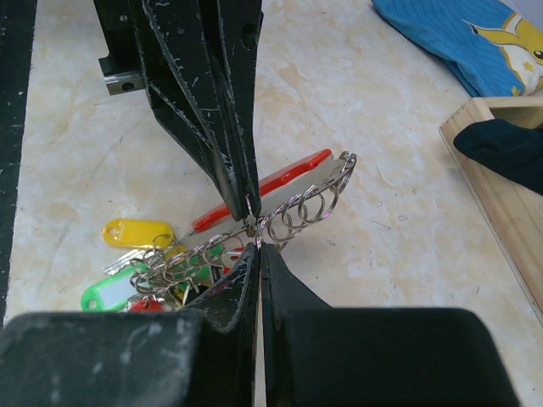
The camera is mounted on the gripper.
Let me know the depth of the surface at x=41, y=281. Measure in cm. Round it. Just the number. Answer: 21
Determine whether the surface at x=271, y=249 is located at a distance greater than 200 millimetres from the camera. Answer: No.
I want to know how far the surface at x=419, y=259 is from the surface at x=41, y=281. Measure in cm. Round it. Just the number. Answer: 29
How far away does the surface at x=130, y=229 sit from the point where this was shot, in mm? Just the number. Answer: 237
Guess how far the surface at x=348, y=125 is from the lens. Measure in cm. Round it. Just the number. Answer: 35
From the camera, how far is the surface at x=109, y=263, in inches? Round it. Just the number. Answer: 9
